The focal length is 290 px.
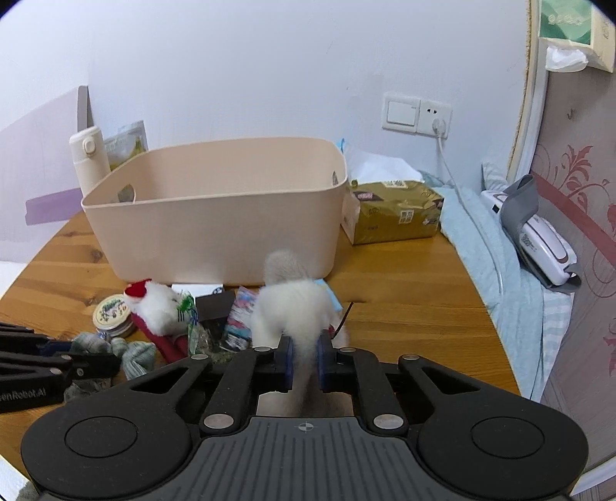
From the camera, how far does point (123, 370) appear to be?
0.188m

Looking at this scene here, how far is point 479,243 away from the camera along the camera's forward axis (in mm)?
392

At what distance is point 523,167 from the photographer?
22.77 inches

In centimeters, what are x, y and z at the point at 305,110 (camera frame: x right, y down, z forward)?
(-0.2, -36.9, 59.1)

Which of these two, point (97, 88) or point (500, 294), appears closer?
point (500, 294)

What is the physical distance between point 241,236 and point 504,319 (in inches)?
16.19

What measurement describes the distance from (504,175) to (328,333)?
31.79 inches

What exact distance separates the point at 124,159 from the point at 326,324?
548 millimetres

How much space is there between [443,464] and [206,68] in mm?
740

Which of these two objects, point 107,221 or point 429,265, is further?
point 429,265

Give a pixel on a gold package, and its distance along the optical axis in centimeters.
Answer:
[397,212], 35.1 centimeters

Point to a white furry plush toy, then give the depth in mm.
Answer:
(293,308), 130 mm

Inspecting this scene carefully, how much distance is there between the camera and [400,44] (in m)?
0.470

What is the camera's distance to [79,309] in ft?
0.907

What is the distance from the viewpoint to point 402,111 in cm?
57.3

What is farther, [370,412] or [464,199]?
[464,199]

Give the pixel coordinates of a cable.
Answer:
(441, 146)

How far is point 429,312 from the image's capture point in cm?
28.8

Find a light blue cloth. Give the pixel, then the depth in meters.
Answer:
(497, 245), 0.385 meters

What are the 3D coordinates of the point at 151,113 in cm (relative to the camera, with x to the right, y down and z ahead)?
(-39.6, -40.2, 57.9)

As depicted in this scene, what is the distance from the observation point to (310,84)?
0.550 meters
